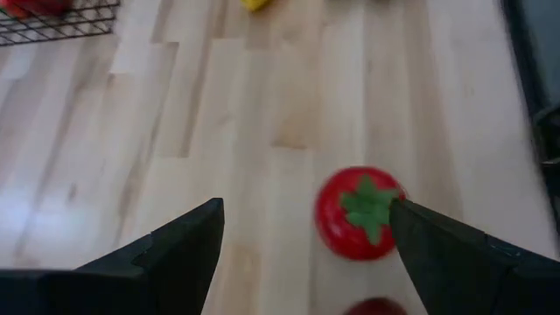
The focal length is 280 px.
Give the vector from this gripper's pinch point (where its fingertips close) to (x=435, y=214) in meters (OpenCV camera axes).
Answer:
(0.038, -0.002, -0.021)

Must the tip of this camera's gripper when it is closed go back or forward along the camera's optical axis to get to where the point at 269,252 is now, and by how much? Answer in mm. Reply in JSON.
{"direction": "forward", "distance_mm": 139}

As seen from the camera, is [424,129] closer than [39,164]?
Yes

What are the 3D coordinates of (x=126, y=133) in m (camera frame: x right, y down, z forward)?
(-0.176, -0.030, 0.318)

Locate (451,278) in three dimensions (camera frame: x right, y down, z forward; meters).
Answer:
(0.044, 0.031, 0.073)

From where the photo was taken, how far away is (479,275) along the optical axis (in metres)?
0.064

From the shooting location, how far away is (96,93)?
347mm

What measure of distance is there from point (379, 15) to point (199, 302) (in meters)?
0.338

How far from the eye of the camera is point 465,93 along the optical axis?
0.269 metres

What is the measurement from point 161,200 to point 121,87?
6.39 inches

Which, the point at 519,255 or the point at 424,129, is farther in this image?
the point at 424,129

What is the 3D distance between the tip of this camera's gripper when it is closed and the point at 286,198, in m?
0.154

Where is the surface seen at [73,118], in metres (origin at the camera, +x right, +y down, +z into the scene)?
(-0.253, -0.050, 0.339)

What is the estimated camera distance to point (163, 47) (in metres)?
0.355

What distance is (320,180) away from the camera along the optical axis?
0.263m

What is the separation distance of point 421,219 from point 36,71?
0.495m

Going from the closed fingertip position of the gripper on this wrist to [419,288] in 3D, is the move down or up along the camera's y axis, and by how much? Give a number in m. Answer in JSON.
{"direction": "down", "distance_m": 0.021}

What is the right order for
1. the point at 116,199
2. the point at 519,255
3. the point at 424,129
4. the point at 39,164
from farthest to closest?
the point at 39,164
the point at 116,199
the point at 424,129
the point at 519,255

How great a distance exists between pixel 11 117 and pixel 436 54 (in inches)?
20.02

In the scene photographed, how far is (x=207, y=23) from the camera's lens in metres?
0.357

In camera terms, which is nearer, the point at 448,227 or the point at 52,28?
the point at 448,227

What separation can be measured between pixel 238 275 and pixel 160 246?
0.643ft

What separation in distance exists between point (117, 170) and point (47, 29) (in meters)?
0.273

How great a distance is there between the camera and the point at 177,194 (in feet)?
0.925

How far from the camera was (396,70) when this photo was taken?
289 millimetres

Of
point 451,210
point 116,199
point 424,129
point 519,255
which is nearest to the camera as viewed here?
point 519,255

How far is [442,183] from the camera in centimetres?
24.5
